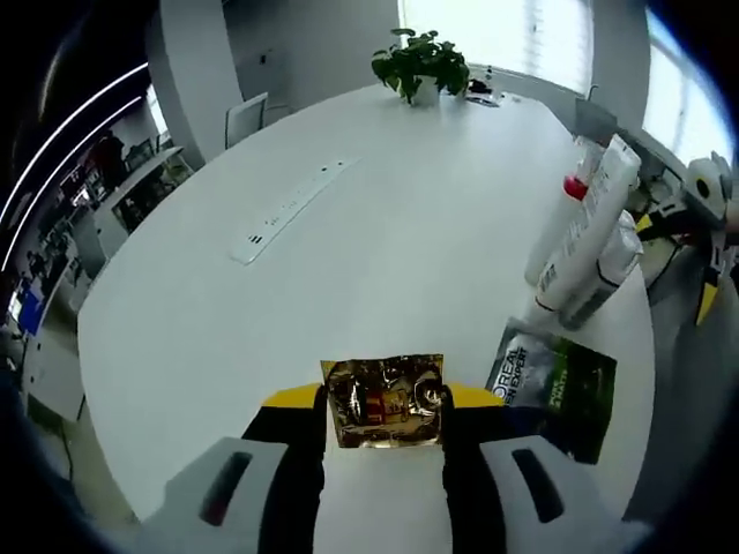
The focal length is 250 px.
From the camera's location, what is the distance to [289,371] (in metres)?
0.209

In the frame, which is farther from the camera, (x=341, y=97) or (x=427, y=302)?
(x=341, y=97)

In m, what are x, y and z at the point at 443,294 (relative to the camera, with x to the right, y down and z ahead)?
(0.071, 0.019, 0.244)

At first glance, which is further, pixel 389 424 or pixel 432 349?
pixel 432 349

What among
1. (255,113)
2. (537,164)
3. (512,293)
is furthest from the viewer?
(255,113)

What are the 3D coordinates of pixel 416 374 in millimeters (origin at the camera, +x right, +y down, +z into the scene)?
(20, 48, 112)

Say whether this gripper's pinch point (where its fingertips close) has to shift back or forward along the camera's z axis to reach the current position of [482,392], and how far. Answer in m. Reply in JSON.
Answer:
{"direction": "back", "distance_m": 0.036}

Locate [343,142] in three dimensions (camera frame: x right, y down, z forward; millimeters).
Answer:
(-77, -329, 534)

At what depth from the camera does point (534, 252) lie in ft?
0.727

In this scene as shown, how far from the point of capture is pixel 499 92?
3.284ft

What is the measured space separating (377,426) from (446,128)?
68.6cm

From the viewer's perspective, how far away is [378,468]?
0.492ft

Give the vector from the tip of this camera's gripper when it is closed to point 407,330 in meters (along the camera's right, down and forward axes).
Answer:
(0.033, 0.001, 0.100)

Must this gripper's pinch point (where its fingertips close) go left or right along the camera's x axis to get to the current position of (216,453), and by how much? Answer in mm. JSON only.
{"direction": "left", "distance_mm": 45}

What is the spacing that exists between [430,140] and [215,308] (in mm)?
549

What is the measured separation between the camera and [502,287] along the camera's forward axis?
0.786 ft

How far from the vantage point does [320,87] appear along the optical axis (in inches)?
81.84

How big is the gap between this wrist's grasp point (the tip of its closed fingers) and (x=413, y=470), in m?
0.110

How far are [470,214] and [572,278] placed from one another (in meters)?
0.195

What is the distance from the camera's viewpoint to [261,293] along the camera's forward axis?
0.885ft

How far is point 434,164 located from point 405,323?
1.079 ft

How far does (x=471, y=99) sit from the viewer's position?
2.780 ft

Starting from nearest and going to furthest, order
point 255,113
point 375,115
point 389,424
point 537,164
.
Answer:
point 389,424, point 537,164, point 375,115, point 255,113

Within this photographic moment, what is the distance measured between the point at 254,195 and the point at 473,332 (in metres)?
0.446

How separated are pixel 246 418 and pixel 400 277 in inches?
8.56

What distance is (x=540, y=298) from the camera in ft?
0.599

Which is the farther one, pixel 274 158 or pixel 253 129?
pixel 253 129
